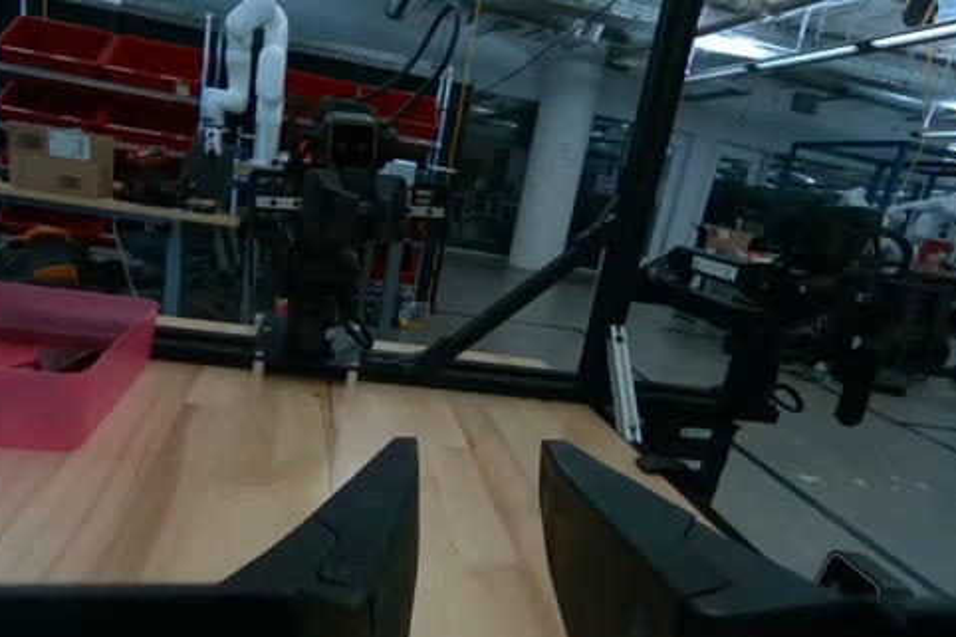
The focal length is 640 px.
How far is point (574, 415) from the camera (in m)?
0.776
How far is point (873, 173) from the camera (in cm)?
488.1
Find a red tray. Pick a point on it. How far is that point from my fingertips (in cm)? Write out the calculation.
Where the fingertips would meet: at (494, 475), depth ≈ 11.0 cm
Red tray: at (40, 42), depth ≈ 354.1 cm
Ahead = object depth − fingertip depth = 354.1 − 11.0 = 343.1 cm
Right of the fingertips ≈ -220.8 cm
Down from the fingertips ≈ -180.4 cm
Distance = √(ahead² + right² + down²) = √(343.1² + (-220.8)² + (-180.4)²) = 446.1 cm
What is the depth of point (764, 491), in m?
2.815
